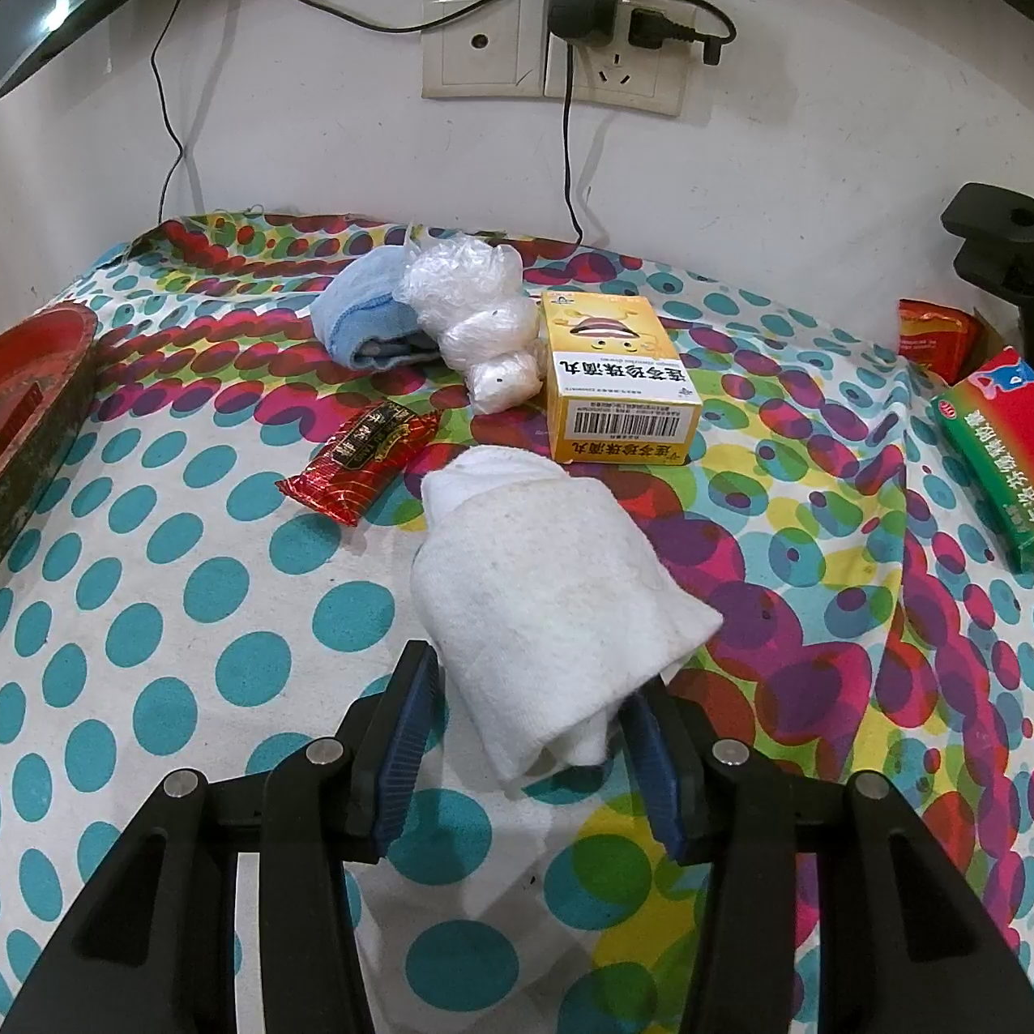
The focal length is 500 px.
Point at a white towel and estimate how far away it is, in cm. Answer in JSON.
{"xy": [551, 611], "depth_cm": 9.0}
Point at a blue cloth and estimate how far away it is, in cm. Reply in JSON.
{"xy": [366, 330], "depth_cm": 18.2}
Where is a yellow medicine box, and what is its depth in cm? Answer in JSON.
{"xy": [623, 399], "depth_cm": 15.8}
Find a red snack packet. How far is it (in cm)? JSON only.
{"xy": [380, 439], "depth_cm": 15.9}
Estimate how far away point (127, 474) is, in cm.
16.9
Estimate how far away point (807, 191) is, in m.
0.230
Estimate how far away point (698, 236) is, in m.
0.280
